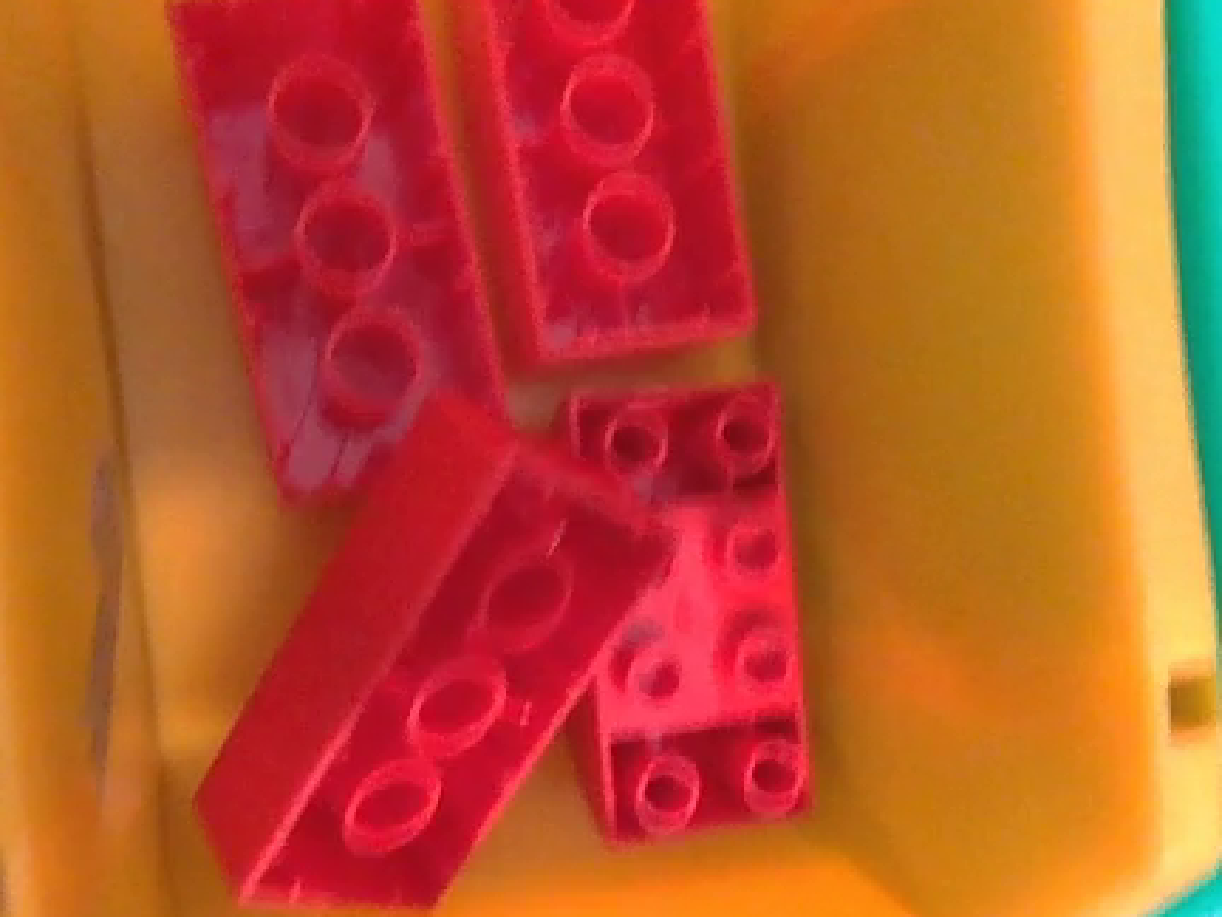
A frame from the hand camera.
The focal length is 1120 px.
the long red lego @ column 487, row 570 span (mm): 63
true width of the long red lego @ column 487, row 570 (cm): 3.4
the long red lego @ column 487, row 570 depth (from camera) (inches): 5.1
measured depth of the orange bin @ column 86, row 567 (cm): 11.6
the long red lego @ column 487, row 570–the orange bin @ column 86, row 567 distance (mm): 44
